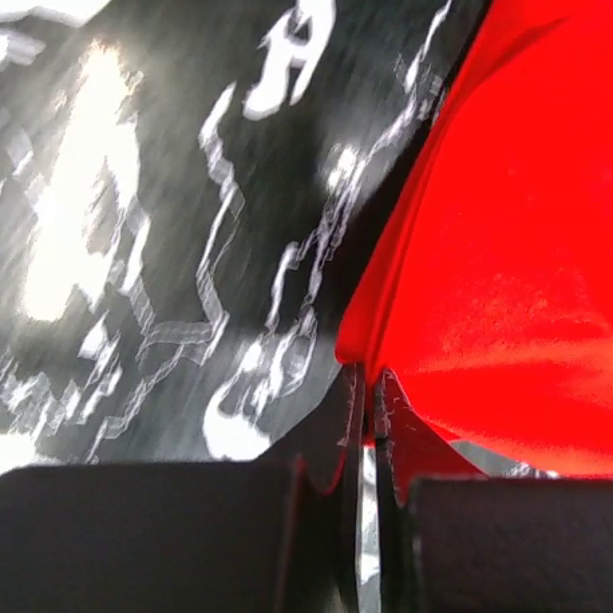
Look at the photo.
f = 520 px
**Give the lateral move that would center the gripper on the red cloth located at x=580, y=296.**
0.067m to the right

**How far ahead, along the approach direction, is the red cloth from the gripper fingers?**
0.032m

